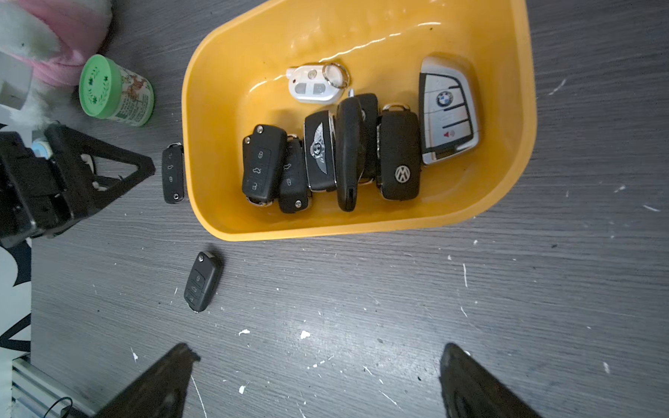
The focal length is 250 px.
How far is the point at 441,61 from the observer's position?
192 mm

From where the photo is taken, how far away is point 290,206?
0.771 ft

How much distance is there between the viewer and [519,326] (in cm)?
18.7

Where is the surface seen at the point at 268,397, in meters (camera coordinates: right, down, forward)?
(-0.072, 0.191, 0.268)

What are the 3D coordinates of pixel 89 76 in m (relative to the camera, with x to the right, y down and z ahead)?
(-0.297, -0.150, 0.291)

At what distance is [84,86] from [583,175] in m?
0.500

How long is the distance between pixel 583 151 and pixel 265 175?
23.1 centimetres

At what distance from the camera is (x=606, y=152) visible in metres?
0.170

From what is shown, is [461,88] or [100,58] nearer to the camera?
[461,88]

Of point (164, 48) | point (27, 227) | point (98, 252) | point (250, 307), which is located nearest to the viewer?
point (27, 227)

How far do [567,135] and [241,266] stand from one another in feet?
0.994

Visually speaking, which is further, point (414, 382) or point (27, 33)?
point (27, 33)

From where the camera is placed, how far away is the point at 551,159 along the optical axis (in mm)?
180

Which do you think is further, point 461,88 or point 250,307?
point 250,307

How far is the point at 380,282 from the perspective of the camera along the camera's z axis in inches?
8.79

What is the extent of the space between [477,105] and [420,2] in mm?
78

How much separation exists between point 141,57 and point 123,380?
450 millimetres

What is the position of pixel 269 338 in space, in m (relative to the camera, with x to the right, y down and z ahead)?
(-0.071, 0.130, 0.267)

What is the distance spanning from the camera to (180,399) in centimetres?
8.3

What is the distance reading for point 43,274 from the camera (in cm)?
46.1

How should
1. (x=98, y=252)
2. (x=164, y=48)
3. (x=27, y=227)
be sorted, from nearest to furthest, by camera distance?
(x=27, y=227) → (x=164, y=48) → (x=98, y=252)

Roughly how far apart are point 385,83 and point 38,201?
10.84 inches

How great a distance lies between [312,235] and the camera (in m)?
0.174
